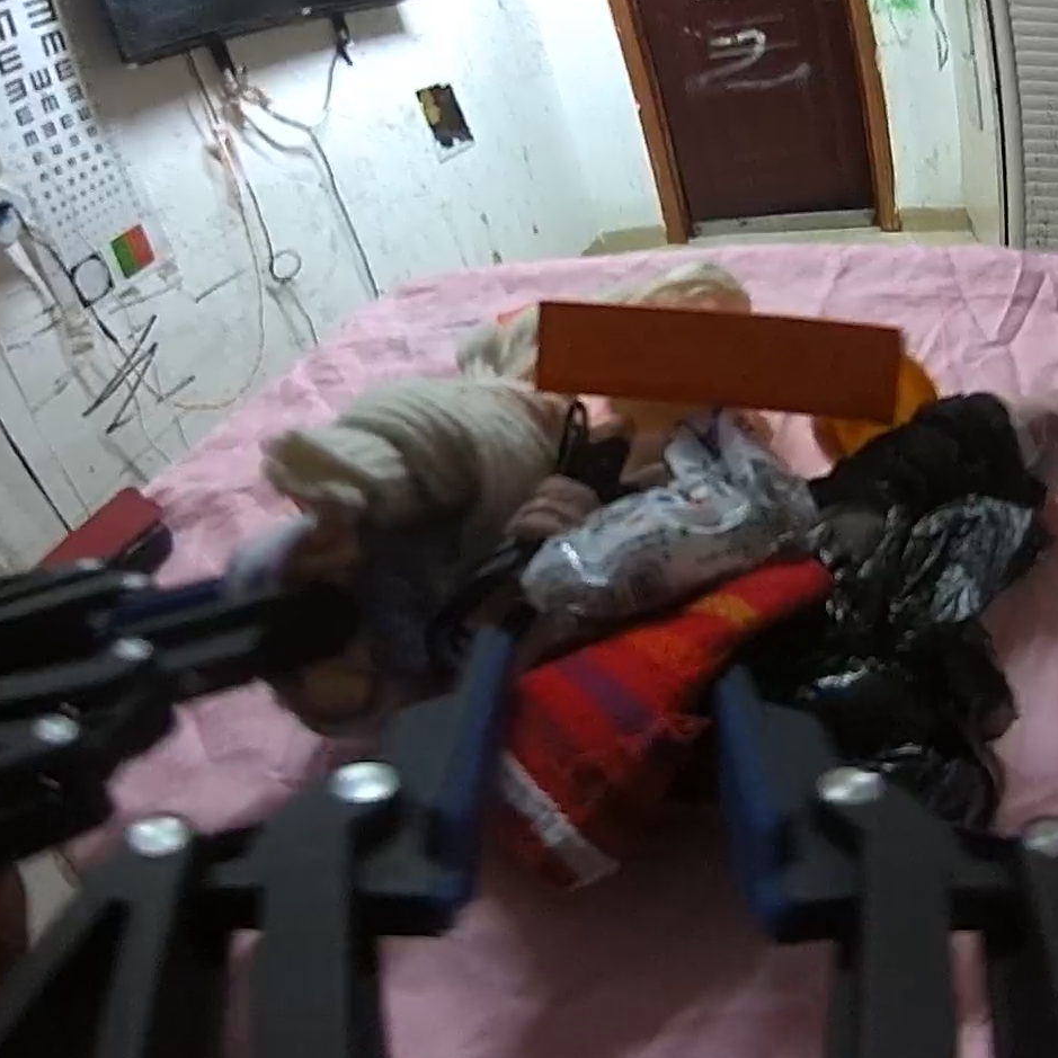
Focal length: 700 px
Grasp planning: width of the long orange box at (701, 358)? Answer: approx. 2 centimetres
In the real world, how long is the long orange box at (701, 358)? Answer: approx. 9 centimetres
